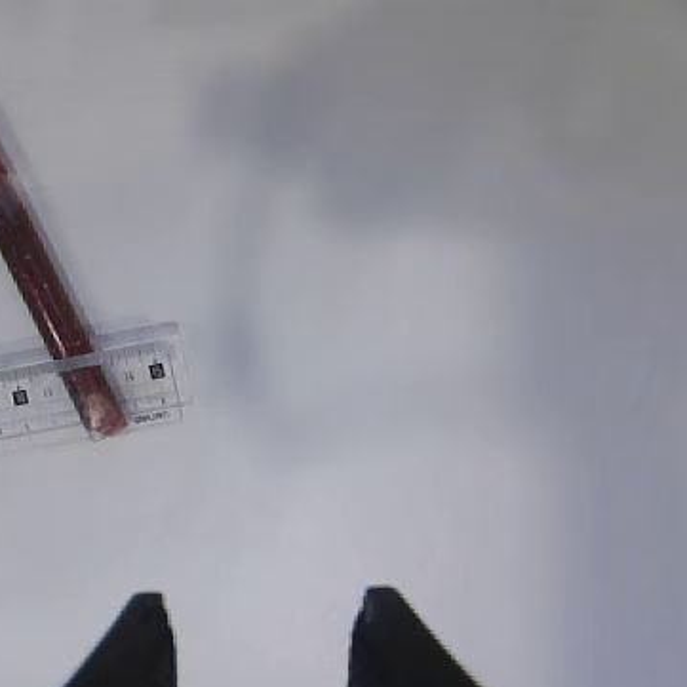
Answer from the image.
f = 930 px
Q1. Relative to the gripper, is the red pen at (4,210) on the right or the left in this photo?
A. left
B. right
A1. A. left

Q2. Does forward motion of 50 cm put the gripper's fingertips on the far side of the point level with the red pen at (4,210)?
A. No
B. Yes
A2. B. Yes

